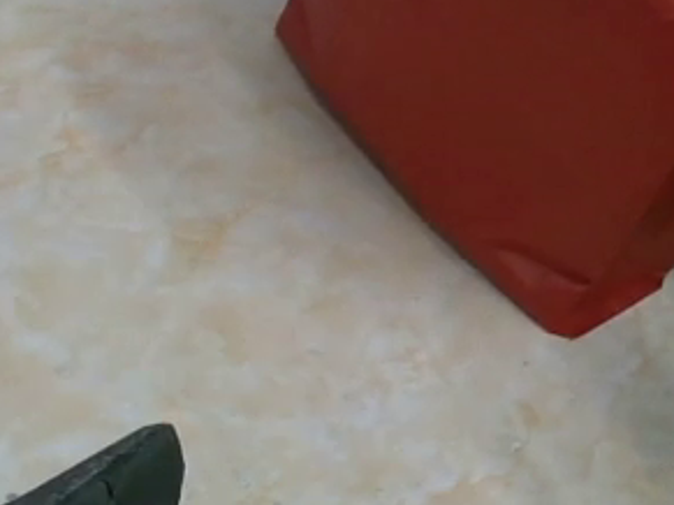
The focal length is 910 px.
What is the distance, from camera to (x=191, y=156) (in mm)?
555

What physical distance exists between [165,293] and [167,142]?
4.70 inches

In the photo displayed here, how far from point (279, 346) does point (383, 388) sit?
59 millimetres

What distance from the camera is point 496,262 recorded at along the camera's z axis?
54.7 cm

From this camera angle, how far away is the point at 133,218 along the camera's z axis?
1.659 ft

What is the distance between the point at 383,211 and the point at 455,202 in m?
0.05

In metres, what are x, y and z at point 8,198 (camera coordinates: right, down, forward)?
(-0.168, -0.027, 0.488)

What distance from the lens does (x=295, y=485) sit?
16.54 inches

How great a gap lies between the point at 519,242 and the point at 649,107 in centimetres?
12.2

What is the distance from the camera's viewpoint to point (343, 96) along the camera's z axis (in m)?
0.59

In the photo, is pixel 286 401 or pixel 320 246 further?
pixel 320 246

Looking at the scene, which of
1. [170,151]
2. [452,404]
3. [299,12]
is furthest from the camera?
[299,12]

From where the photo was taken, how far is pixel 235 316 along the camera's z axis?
481 millimetres

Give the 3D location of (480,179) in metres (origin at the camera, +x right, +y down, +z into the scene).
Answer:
(0.083, -0.042, 0.522)

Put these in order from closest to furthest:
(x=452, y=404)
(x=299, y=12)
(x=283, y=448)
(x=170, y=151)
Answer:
(x=283, y=448), (x=452, y=404), (x=170, y=151), (x=299, y=12)

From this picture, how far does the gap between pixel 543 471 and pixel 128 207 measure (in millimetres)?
267

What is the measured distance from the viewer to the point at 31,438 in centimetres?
39.7

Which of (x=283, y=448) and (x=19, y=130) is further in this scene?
(x=19, y=130)

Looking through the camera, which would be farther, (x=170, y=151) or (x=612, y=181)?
(x=170, y=151)

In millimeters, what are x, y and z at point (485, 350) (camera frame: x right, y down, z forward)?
(87, 58, 523)

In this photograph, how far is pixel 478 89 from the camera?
0.49 m

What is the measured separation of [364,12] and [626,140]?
0.18 m

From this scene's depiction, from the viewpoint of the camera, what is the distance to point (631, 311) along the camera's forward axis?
1.948ft
